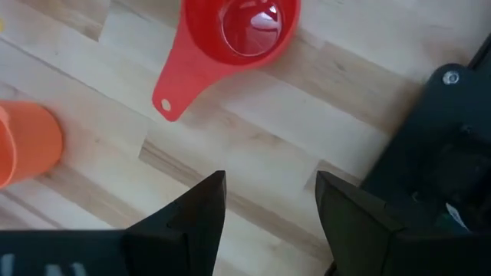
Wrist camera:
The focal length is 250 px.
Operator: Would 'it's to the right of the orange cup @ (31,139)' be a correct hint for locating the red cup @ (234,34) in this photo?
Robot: yes
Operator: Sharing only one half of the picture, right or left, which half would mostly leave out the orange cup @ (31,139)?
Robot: right
